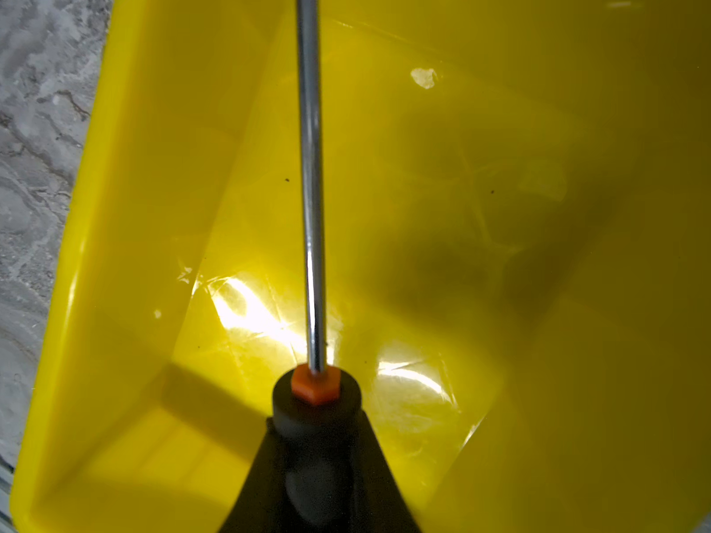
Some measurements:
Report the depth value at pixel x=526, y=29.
Around 12 cm.

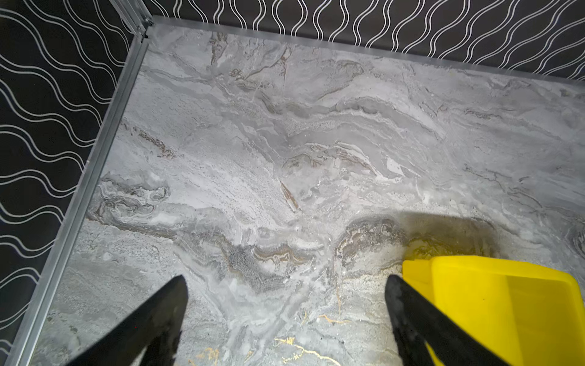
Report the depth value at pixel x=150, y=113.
Around 35 cm.

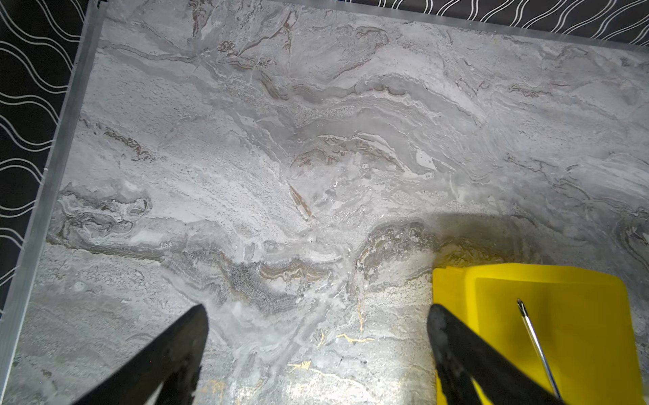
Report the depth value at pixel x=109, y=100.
Around 30 cm.

